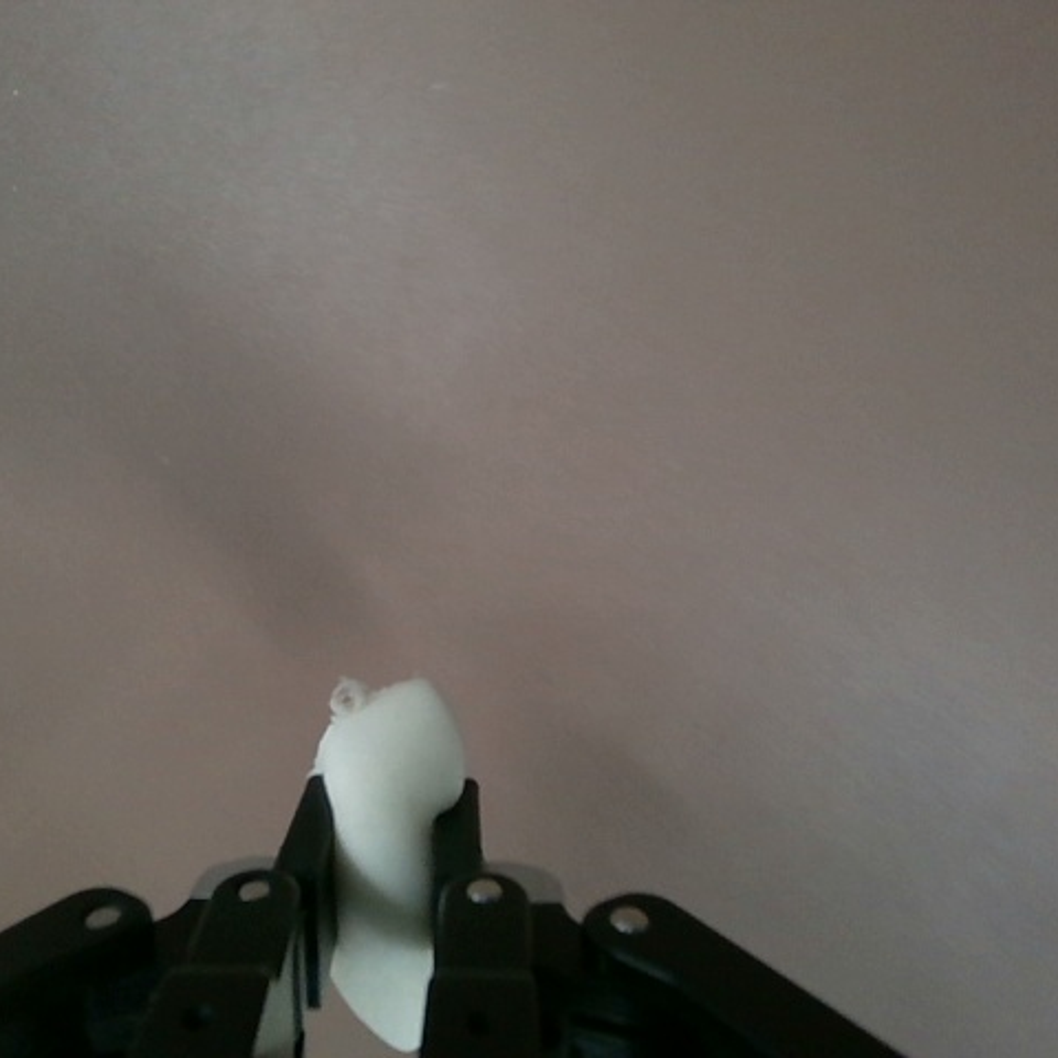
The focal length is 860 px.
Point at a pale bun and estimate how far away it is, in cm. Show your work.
Position in the image: (389, 829)
Edges: (349, 1006), (404, 683)
Size in pixels = √((404 - 349)² + (1006 - 683)²) = 328 px
Real size ≈ 5.6 cm
Depth = focal length × real size / size in pixels = 860 × 5.6 / 328 = 14.7 cm
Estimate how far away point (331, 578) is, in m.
0.29
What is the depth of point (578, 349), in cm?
26.8
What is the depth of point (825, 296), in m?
0.26
